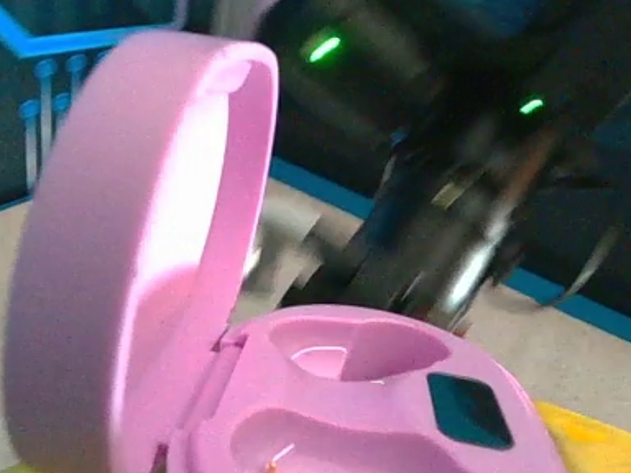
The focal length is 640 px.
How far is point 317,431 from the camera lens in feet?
0.215

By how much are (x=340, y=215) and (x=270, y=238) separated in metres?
0.496

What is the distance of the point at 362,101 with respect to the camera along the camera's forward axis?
0.254 m

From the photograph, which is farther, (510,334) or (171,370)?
(510,334)

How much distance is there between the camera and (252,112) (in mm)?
83

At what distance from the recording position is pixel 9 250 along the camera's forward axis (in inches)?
23.15

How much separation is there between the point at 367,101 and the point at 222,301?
17.8cm

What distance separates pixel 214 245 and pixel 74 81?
0.653 metres

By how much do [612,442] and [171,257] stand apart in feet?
0.189

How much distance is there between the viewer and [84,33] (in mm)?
662

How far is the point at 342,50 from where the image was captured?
0.247m

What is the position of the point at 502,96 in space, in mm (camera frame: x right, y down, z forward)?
(76, -57, 254)

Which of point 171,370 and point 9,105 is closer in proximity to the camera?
point 171,370

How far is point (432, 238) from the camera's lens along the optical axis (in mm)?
237

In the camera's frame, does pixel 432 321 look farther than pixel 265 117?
Yes

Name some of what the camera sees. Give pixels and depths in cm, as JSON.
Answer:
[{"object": "pink charging case", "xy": [378, 470], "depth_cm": 6.3}]

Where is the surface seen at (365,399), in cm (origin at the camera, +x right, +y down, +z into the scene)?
(0.6, 1.8, 7.0)

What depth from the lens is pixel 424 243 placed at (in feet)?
0.777
